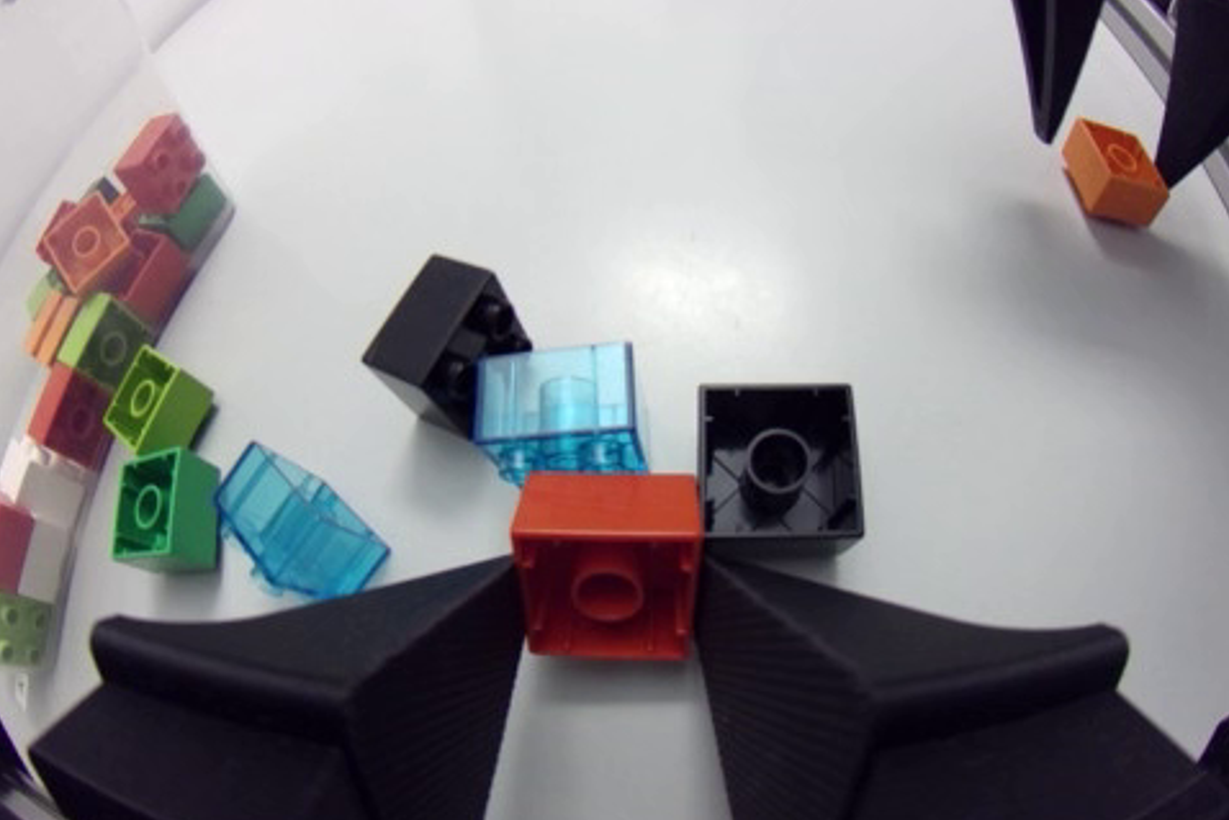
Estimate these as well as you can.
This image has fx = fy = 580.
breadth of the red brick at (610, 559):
3 centimeters
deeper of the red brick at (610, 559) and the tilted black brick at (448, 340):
the tilted black brick
